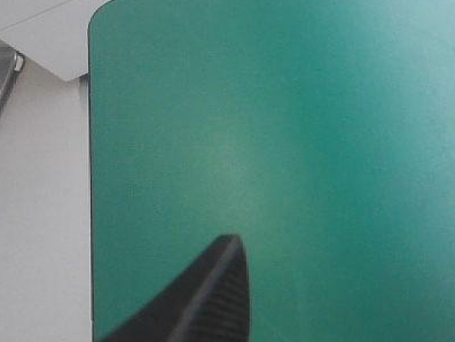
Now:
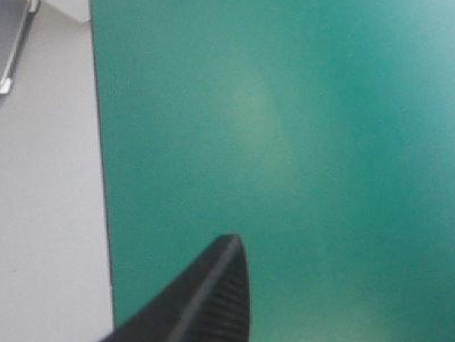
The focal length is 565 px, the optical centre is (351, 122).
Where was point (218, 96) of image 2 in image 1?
[206, 138]
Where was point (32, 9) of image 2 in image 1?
[17, 68]
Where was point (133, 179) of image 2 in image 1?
[121, 216]
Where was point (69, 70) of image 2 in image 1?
[55, 124]
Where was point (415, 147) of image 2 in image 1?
[388, 181]
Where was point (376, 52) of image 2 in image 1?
[352, 96]
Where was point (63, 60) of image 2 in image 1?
[49, 114]
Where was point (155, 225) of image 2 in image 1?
[141, 259]
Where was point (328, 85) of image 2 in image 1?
[308, 126]
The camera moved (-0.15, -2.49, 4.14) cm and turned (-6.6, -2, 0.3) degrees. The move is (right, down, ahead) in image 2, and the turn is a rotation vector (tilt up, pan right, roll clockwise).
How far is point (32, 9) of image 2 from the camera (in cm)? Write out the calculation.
Match in image 1: (17, 68)
Lens distortion: too large to triangulate
Estimated depth ≈ 121.5 cm
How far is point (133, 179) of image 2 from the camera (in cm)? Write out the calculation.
Match in image 1: (121, 216)
Lens distortion: small
Corrected for the turn = (121, 216) rotated by (6.6, 2, -0.3) degrees = (147, 150)
Disparity in y = 150 − 179 = -29 px
Pixels from centre = 150 − 122 = 28 px
Depth = (focal length × move down − pixels from centre × move ahead) ÷ disparity = (565 × (-2.49) − 28 × 4.14) ÷ (-29) = (-1406.85 − 115.92) ÷ (-29) = -1522.77 ÷ (-29) = 52.5 cm
